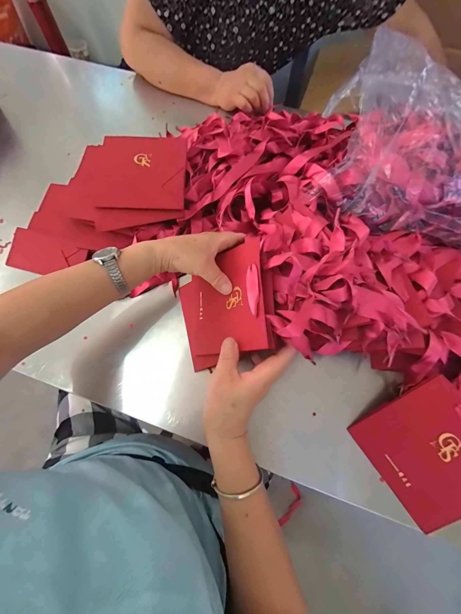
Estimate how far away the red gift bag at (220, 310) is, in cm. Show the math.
Edge pixels: (247, 237), (270, 350)
Actual size ≈ 16.0 cm
Size in the image = √((270 − 247)² + (350 − 237)²) = 115 px
Focal length ≈ 250 px
Distance = focal length × actual size ÷ size in the image = 250 × 16.0 ÷ 115 = 34.8 cm
